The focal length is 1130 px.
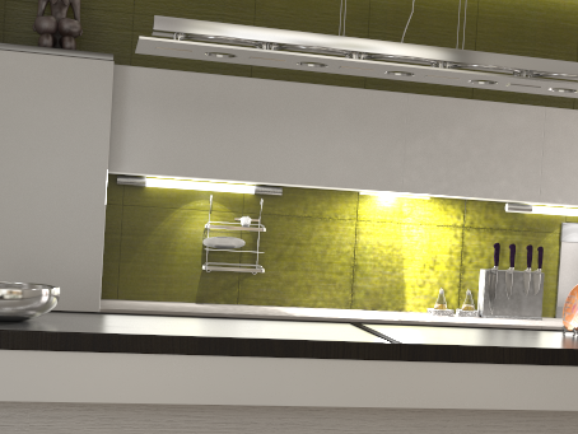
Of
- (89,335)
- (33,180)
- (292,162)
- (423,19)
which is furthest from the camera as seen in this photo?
(423,19)

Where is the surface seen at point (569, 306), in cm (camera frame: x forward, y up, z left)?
(405, -33, -103)

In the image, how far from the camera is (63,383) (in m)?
3.21

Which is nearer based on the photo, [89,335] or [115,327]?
[89,335]

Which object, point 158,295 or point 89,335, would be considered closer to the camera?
point 89,335

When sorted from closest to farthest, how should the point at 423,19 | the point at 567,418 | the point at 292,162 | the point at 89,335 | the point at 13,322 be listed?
the point at 89,335
the point at 13,322
the point at 567,418
the point at 292,162
the point at 423,19

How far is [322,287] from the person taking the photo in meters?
5.18

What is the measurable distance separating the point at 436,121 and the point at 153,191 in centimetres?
127

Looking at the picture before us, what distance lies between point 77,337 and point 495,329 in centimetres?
160

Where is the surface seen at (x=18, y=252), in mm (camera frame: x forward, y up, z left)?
(4506, -140, 1034)

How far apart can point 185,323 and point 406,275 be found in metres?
1.81

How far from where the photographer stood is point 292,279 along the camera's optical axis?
16.9ft

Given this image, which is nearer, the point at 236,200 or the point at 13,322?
the point at 13,322

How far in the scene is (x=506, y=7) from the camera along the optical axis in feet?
17.4

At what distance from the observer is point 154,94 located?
4.72 m

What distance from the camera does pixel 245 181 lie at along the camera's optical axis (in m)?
4.81

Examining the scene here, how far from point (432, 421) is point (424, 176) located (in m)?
1.56

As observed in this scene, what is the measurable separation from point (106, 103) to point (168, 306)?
0.90 m

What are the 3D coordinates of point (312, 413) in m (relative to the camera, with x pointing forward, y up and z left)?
(3.54, -0.61, -0.07)

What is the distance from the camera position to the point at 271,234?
5.14 metres

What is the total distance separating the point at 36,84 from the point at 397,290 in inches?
72.7

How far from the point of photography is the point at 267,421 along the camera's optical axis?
138 inches

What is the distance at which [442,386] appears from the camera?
3.39 m
